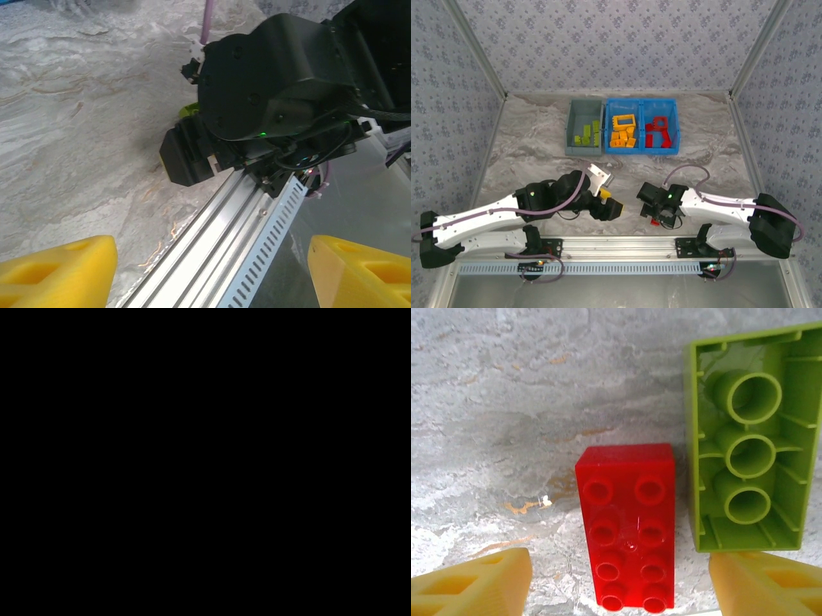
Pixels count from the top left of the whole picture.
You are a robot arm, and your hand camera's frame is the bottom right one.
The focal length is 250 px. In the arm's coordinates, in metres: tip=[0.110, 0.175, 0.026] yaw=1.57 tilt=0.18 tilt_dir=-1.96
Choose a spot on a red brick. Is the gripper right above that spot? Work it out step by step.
Red brick: pixel (626, 520)
Going straight down, the gripper lands at: (620, 556)
Gap right in the picture ~ 0.003 m
Gap up in the picture ~ 0.018 m
Picture right, in the arm's axes = (cos(yaw), sin(yaw)) = (cos(1.57), sin(1.57)) = (0.001, 1.000)
Picture up, in the arm's axes = (-sin(yaw), cos(yaw)) = (-1.000, 0.001)
Move = gap right * picture right + gap up * picture up = 0.003 * (0.001, 1.000) + 0.018 * (-1.000, 0.001) = (-0.018, 0.003) m
Target = tip + move = (0.110, 0.175) + (-0.018, 0.003) = (0.092, 0.178) m
Length of the move = sqrt((-0.018)**2 + 0.003**2) = 0.018 m
Lined up (within 0.02 m)? 0.018 < 0.02, so yes
